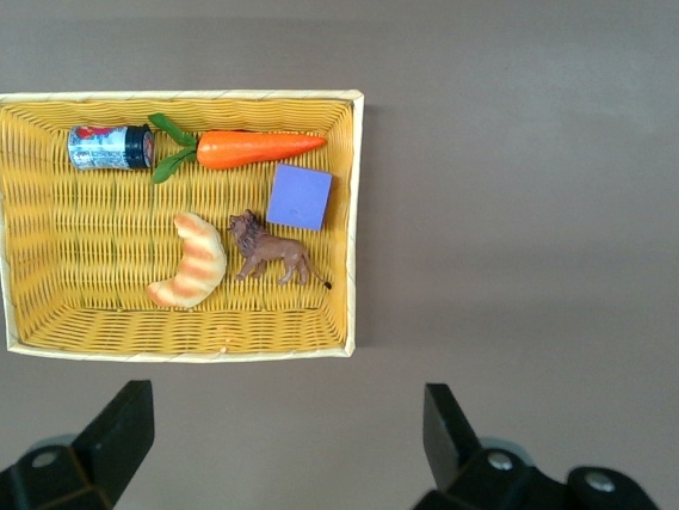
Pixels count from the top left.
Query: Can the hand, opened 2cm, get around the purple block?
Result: No
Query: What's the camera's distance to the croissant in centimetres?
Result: Estimated at 52.3cm.
